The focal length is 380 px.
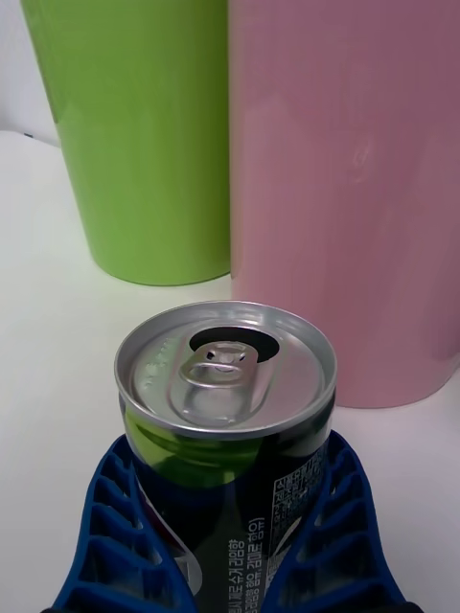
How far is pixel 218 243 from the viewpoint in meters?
0.28

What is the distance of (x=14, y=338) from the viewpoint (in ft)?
0.81

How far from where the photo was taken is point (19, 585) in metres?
0.14

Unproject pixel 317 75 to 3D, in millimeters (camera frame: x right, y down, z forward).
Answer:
(29, -75, 118)

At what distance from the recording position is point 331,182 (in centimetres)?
13.5

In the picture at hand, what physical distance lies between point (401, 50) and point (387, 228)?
0.06 m

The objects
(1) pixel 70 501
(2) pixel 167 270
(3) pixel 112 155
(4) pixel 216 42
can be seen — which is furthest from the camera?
(2) pixel 167 270

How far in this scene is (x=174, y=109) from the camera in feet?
0.70

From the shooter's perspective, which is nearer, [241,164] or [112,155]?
[241,164]

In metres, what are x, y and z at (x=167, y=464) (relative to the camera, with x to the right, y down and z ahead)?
(-0.014, 0.036, 0.087)

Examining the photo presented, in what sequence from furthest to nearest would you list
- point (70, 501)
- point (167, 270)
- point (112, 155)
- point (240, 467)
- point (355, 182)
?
point (167, 270) → point (112, 155) → point (70, 501) → point (355, 182) → point (240, 467)

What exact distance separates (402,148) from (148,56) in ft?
0.48

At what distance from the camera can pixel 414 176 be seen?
0.12 metres

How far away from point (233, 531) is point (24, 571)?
10.7 cm

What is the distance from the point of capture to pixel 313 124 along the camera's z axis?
5.03 inches

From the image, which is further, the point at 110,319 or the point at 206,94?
the point at 110,319

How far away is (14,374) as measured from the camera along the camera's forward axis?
222mm

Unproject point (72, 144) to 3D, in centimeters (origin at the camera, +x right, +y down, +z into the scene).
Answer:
(-9.9, -10.7, 24.2)

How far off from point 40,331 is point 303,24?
0.741 ft

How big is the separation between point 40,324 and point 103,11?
0.610 feet

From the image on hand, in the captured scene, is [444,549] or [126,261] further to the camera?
[126,261]

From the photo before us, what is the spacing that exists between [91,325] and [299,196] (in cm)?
17.1

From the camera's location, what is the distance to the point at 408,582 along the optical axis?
14.1 centimetres
